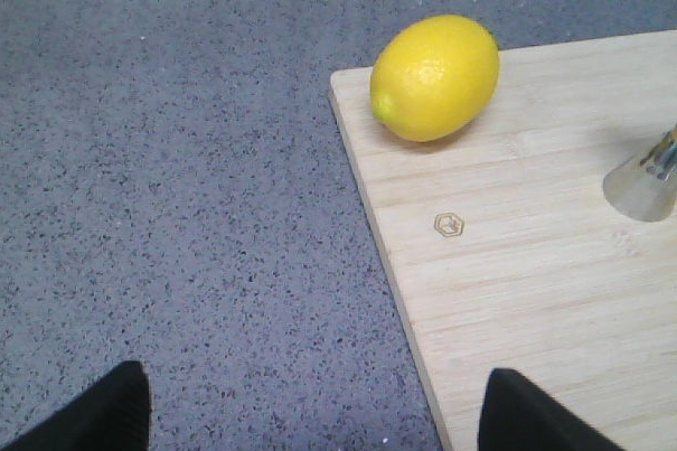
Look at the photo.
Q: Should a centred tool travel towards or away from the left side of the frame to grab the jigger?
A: Away from.
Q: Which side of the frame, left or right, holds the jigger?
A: Right.
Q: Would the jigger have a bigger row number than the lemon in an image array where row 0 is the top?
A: Yes.
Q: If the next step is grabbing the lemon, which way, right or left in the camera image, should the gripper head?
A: Right.
